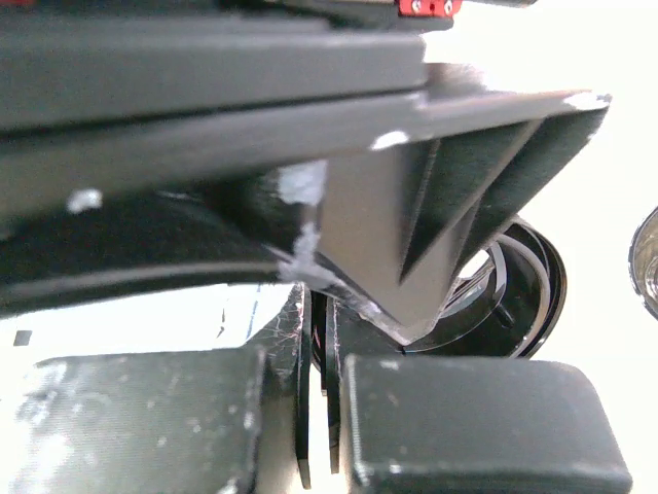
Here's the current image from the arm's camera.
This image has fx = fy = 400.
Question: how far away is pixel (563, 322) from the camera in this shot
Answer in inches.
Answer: 12.1 in or so.

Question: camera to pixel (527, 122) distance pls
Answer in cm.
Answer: 6.1 cm, roughly.

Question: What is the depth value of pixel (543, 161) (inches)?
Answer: 3.2 in, roughly.

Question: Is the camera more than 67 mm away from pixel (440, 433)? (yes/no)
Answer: No.

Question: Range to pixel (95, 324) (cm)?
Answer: 58.7 cm or so.

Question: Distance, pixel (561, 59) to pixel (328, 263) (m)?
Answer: About 0.377 m, straight-line.

